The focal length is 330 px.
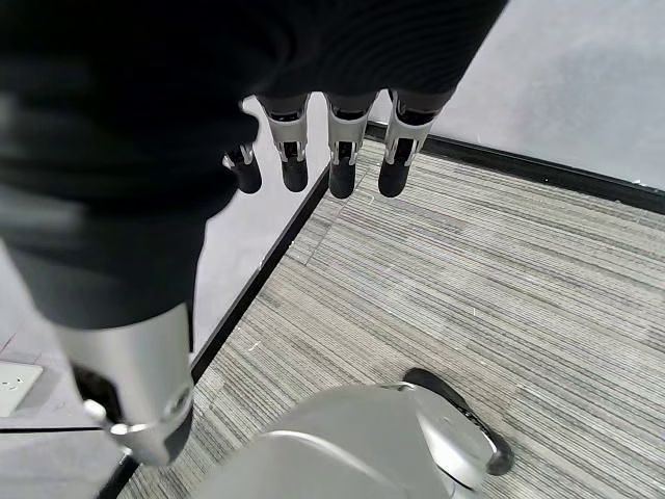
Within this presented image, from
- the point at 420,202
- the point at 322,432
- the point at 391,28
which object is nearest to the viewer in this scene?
the point at 391,28

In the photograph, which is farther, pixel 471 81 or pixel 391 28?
pixel 471 81

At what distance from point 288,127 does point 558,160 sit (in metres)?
0.654

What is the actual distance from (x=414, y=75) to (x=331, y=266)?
2.220ft

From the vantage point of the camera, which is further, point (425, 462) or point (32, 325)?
point (32, 325)

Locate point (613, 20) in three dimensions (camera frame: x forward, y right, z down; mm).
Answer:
(391, 361, -297)

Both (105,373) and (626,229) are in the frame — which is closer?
(105,373)

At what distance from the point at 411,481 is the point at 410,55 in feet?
0.511

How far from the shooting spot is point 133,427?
0.076 m

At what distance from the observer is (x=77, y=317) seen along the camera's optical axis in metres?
0.064

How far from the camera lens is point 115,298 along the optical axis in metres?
0.064

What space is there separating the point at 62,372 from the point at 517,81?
85.5 centimetres

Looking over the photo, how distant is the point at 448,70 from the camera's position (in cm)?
8.0

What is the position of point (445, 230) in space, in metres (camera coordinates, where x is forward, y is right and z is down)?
(0.685, 0.267, -0.071)

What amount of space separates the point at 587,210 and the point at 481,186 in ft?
0.604

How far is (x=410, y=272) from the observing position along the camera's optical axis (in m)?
0.679

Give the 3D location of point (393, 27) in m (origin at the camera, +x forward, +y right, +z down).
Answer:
(0.066, 0.015, -0.047)

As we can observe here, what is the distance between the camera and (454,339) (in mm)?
602

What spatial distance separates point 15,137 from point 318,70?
0.058 metres

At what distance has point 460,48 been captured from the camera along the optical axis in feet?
0.241

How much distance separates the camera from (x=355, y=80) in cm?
8.0

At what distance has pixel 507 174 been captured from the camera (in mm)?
674

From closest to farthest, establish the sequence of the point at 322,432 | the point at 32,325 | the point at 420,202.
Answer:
the point at 322,432 < the point at 32,325 < the point at 420,202
